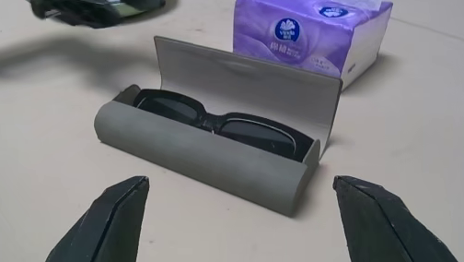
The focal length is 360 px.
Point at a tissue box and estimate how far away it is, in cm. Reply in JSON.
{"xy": [311, 33], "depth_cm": 30.9}
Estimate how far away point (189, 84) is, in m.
0.307
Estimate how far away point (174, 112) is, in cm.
26.0
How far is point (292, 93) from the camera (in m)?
0.263
